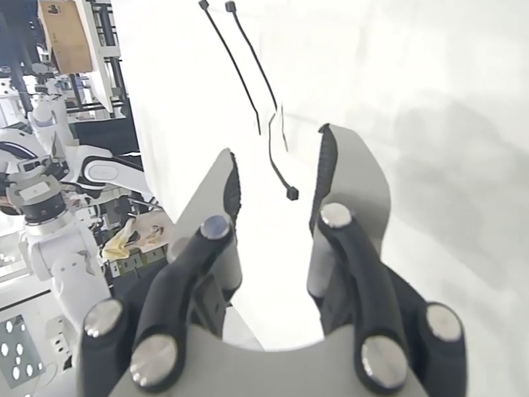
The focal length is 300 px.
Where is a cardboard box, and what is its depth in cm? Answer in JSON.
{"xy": [59, 16], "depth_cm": 147.6}
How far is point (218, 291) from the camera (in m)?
0.08
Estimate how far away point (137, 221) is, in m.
2.83
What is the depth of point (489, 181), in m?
0.11
